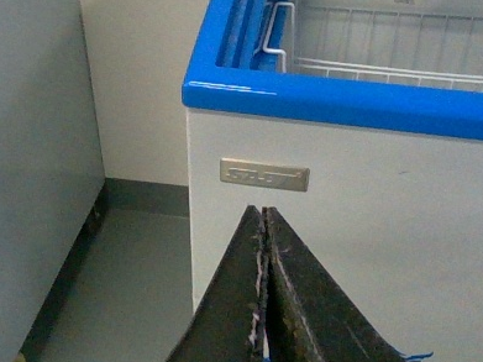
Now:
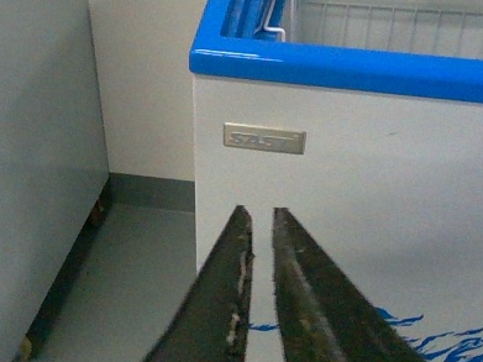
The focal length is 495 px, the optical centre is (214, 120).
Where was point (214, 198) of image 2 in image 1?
[210, 233]
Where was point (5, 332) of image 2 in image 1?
out of view
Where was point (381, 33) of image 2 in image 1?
[385, 39]
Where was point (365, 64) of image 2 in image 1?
[373, 100]
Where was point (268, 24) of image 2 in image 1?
[268, 44]
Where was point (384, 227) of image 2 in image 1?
[392, 266]
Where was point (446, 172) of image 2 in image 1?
[461, 212]
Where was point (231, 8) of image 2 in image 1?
[227, 30]
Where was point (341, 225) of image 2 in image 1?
[346, 263]
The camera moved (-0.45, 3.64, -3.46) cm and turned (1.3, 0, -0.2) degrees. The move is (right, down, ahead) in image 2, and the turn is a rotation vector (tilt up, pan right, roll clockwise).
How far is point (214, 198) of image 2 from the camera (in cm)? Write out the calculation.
Match in image 1: (210, 233)
Lens distortion: small
Without the rotation = (210, 233) rotated by (-1.3, 0, 0.2) degrees = (210, 245)
Disparity in y = 245 - 198 = 47 px
Pixels from centre = 245 - 120 = 125 px
Depth = (focal length * move down - pixels from centre * move ahead) / disparity = (495 * 3.64 - 125 * (-3.46)) / 47 = (1801.8 - (-432.5)) / 47 = 2234.3 / 47 = 47.5 cm
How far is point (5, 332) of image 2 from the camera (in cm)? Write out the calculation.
Match in image 1: out of view, so can't triangulate
Estimated depth ≈ 85.2 cm
